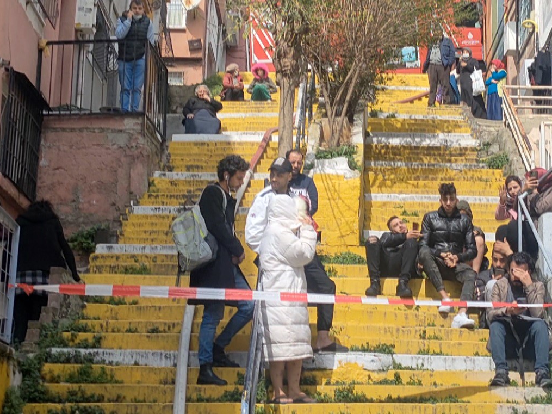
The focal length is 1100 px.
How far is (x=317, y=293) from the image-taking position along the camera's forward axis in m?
10.7

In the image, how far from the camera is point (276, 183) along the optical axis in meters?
10.3

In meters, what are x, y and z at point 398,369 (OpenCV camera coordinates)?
(1.16, 1.53, 10.43)

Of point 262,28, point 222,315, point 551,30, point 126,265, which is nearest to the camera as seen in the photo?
point 222,315

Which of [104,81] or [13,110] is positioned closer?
[13,110]

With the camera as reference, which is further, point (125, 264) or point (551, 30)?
point (551, 30)

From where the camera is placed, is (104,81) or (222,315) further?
(104,81)

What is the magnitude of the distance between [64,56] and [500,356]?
10580mm

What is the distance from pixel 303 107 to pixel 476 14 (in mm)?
22406

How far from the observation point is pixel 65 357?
10.5 metres

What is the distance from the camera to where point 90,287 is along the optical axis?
32.5ft

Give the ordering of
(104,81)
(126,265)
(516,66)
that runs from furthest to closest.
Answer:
1. (516,66)
2. (104,81)
3. (126,265)

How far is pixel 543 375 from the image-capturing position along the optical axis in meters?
9.93

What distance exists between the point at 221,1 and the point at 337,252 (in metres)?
22.6

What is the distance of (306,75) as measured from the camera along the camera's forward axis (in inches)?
693

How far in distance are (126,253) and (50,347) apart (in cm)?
298

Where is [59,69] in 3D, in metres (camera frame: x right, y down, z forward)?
(-3.46, -2.19, 17.68)

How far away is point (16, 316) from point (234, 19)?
7934 mm

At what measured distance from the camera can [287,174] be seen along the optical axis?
34.0 feet

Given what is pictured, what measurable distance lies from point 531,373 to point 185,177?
720 centimetres

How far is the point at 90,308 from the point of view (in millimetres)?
11592

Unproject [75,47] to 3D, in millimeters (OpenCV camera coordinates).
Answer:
(-3488, -2770, 19239)

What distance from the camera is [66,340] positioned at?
35.5ft
